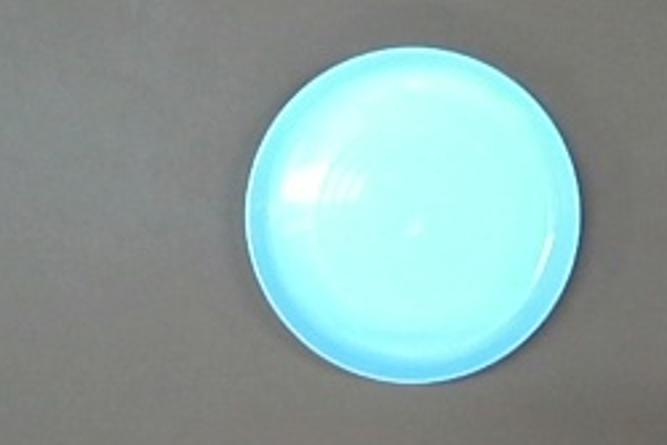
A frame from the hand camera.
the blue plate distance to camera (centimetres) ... 58.7
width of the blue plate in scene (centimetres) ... 18.6
